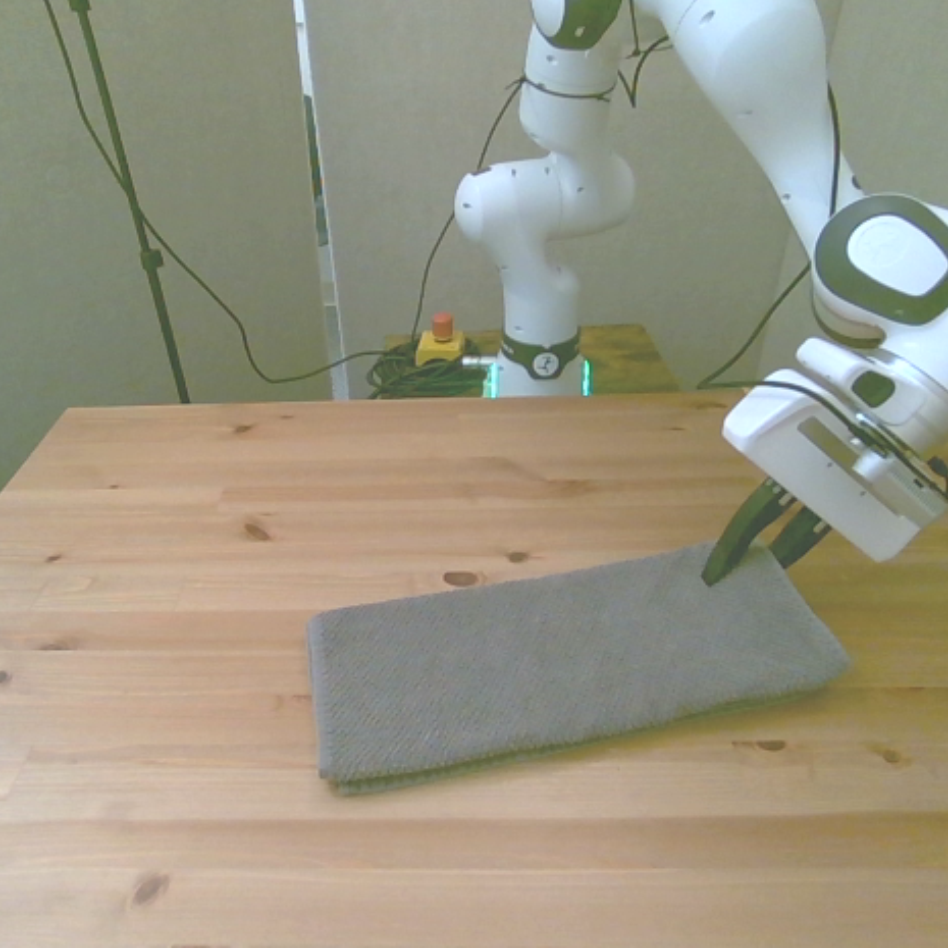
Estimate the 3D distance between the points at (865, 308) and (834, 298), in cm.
2.4
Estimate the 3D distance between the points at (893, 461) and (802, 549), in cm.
9.9
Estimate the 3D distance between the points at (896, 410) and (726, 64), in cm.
31.8
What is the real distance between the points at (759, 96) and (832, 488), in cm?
33.6
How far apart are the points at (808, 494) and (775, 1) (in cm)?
39.2
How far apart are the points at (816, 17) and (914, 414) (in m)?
0.332
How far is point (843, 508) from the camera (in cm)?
62.7
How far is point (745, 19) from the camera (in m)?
0.634
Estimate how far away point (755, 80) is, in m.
0.656
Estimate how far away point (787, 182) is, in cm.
72.2
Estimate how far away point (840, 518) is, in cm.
63.2
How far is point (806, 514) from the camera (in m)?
0.648
